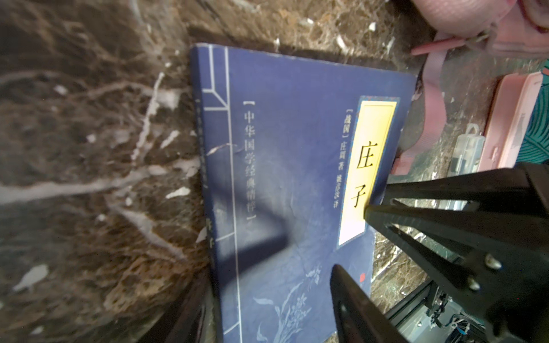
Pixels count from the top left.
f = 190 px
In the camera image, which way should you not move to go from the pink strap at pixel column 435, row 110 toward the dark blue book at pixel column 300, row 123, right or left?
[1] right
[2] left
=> [1]
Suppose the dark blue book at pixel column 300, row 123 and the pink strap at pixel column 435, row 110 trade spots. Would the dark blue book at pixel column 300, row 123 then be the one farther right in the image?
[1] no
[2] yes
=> [2]
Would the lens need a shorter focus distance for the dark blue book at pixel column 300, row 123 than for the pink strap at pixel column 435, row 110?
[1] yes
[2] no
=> [1]
